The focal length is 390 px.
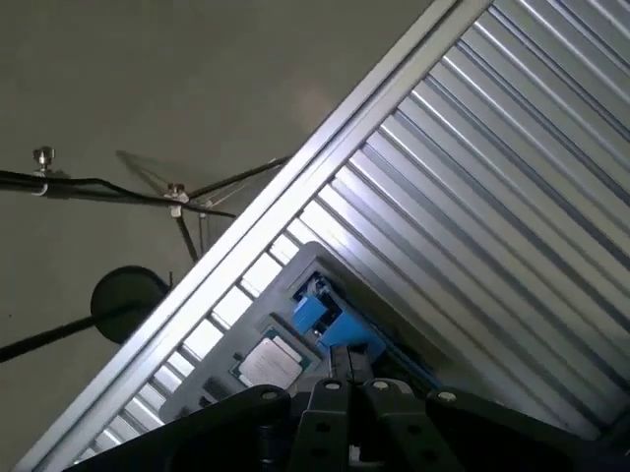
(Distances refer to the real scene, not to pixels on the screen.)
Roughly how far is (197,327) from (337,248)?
142 mm

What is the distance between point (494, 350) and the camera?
0.335 meters

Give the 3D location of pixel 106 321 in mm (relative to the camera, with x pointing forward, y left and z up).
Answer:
(1098, 589, -226)

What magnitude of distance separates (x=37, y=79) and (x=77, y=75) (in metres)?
0.121

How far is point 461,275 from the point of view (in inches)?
13.26

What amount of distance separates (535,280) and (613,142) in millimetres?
138

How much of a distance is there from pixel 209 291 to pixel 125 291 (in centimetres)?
88.8

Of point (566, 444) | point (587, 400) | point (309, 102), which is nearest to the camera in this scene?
point (566, 444)

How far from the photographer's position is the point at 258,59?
113.5 cm

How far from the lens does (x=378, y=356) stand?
0.616 ft

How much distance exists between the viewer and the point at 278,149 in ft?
3.708

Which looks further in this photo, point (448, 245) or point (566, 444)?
point (448, 245)

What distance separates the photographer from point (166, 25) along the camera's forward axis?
1.152m

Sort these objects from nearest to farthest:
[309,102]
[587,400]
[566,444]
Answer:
[566,444] → [587,400] → [309,102]

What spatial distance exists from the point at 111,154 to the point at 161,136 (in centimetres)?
16.0

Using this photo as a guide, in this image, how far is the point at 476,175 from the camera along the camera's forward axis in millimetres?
340

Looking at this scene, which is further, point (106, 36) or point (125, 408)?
point (106, 36)

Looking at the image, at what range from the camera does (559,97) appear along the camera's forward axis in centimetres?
33.8

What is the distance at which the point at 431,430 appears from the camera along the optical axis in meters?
0.088

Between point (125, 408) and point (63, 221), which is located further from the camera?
point (63, 221)

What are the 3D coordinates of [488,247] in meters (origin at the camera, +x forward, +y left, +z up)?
(0.337, -0.151, -0.005)

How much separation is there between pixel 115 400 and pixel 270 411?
30.6cm

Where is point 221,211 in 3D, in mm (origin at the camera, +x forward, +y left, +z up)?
(1108, 263, 84)
